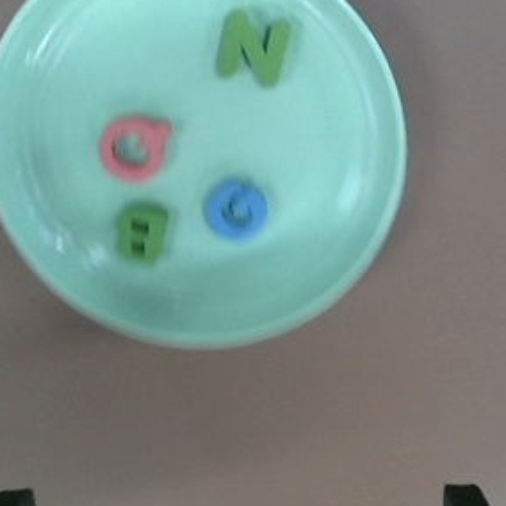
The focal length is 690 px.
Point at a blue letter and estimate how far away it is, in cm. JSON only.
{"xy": [239, 207], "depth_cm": 34.9}
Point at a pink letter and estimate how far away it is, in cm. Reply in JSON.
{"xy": [138, 146], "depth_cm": 34.4}
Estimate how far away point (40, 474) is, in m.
0.43
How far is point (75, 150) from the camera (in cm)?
34.3
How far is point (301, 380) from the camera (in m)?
0.40
